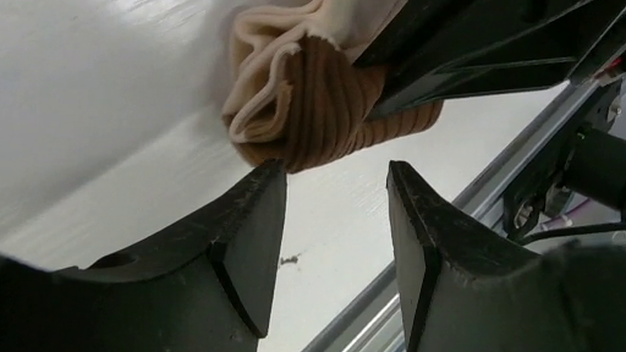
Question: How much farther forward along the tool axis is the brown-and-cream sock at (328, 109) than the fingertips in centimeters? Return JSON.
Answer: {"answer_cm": 2.2}

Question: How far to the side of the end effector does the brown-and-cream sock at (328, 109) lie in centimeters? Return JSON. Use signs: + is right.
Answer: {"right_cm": -0.3}

